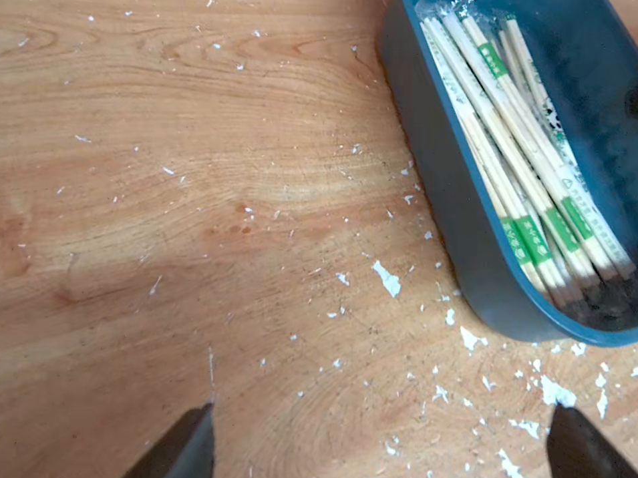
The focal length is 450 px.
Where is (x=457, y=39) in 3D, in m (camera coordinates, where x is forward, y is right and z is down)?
(0.293, 0.098, -0.132)

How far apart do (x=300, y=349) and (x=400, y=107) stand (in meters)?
0.148

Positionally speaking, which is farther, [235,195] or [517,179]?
[517,179]

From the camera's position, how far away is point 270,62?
26.7 cm

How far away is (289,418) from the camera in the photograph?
0.676 feet

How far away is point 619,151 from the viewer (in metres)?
0.282

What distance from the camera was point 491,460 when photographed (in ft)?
0.730

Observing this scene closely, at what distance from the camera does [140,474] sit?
86 mm

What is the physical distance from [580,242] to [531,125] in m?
0.079

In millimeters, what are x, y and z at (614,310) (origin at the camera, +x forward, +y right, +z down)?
(249, 173, 39)

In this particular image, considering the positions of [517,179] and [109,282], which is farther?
[517,179]

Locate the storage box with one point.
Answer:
[459,187]

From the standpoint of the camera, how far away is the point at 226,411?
0.201m

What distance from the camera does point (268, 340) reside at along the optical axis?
8.44 inches

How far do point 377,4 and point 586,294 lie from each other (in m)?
0.232

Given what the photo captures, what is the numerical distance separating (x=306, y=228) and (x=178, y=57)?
11.6cm

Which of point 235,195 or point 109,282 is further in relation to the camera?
point 235,195

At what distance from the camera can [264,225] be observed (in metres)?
0.231
